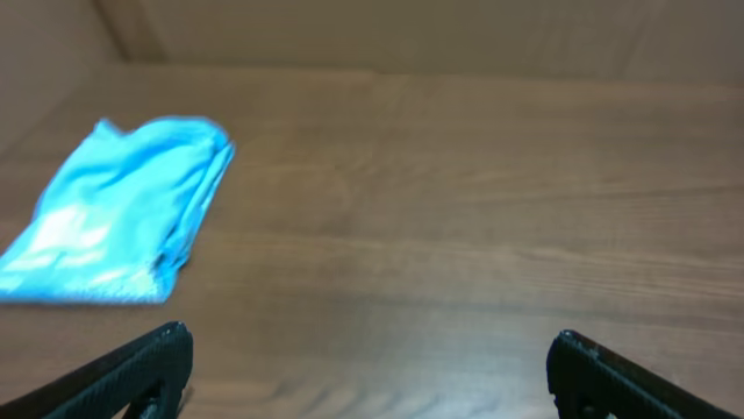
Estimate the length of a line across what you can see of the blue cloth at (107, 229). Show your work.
True size ≈ 23.0 cm
Endpoints: (73, 302), (161, 118)
Apparent size = √((161 - 73)² + (302 - 118)²) = 204 px
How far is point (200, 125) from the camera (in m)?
0.497
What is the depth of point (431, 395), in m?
0.317
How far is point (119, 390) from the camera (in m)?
0.069
